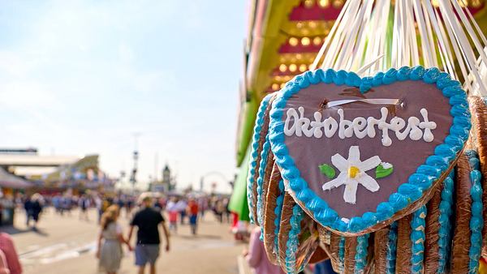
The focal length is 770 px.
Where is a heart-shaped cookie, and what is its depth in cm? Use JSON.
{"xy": [367, 143], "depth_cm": 75.5}
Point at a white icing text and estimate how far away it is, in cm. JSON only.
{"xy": [359, 126], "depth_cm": 76.2}
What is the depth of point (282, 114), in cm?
79.9
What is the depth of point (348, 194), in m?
0.741
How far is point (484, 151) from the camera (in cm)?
77.3
